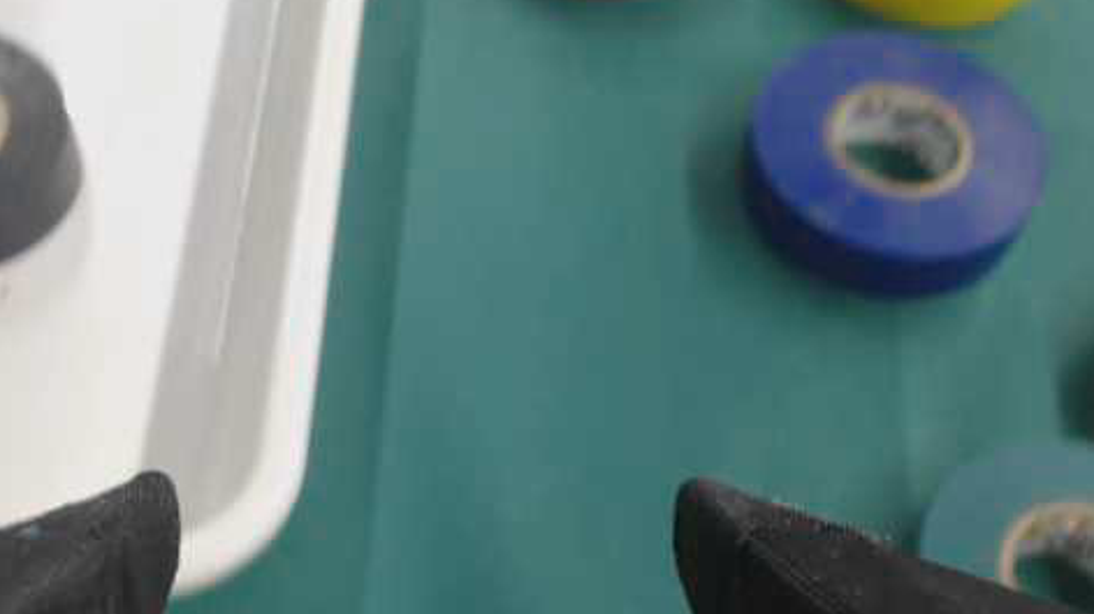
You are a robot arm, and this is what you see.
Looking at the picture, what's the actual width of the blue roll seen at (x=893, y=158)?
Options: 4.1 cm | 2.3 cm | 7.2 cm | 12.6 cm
7.2 cm
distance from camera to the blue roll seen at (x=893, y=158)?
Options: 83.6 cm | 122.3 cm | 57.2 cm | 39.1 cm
39.1 cm
